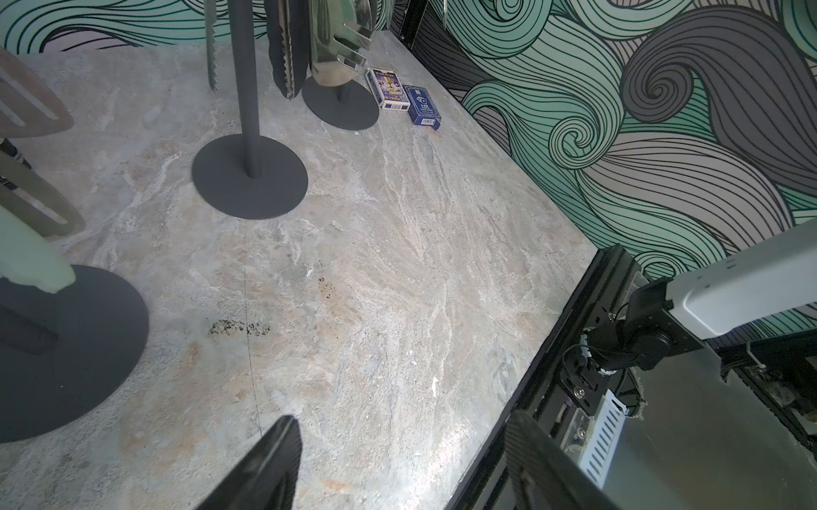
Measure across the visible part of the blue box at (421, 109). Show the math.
Real span ≈ 10.3 cm
Opposite edges: (409, 85), (430, 126)
Span in the image = sqrt((430 - 409)^2 + (126 - 85)^2) = 46 px
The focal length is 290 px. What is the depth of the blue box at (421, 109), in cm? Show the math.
Distance = focal length * real span / span in the image = 290 * 10.3 / 46 = 64.9 cm
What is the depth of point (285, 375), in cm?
30.3
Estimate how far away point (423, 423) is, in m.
0.332
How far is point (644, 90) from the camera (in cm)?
52.6
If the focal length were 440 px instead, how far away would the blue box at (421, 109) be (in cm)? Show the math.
Distance = focal length * real span / span in the image = 440 * 10.3 / 46 = 98.5 cm
